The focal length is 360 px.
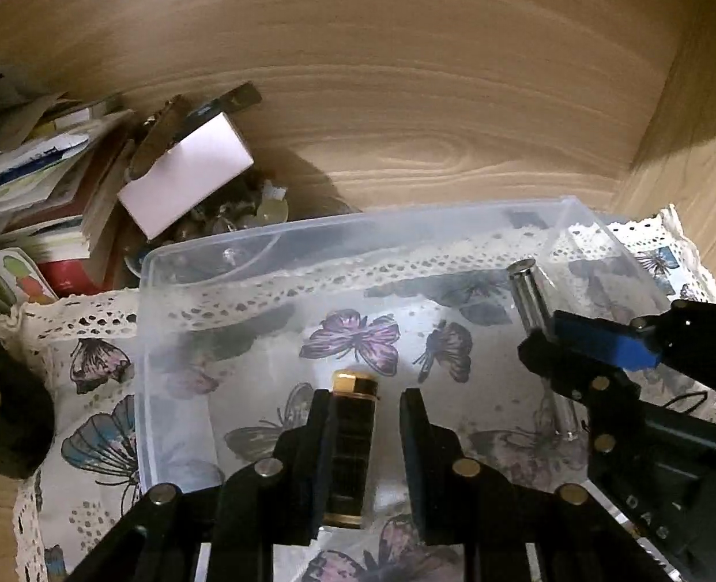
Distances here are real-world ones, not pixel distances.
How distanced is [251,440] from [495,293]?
0.605 ft

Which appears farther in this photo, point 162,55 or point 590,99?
point 590,99

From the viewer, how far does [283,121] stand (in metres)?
0.225

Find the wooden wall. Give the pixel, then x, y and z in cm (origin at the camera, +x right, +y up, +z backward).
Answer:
(427, 82), at (5.0, 15.5, -22.7)

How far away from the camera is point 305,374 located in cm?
18.5

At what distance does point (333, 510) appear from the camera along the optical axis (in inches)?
5.02

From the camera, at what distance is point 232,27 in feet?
0.540

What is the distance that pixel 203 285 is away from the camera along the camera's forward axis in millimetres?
170

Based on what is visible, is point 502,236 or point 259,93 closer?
point 259,93

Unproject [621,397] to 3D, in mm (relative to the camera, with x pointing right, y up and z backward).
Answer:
(91, -36, -93)

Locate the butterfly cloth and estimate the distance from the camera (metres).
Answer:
[91,399], 0.148 metres

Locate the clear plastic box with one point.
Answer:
(156, 342)

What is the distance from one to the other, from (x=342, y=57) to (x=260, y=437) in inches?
9.23

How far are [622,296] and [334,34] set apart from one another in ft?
0.812

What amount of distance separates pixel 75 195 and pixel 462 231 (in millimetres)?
211

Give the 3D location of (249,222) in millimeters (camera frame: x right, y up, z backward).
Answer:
(-62, 39, -193)

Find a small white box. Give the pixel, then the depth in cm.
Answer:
[185, 180], 16.1 cm

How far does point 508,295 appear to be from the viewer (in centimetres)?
23.9

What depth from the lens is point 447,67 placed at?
0.220 meters

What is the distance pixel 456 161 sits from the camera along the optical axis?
0.943 ft

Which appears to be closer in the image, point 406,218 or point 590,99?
point 406,218
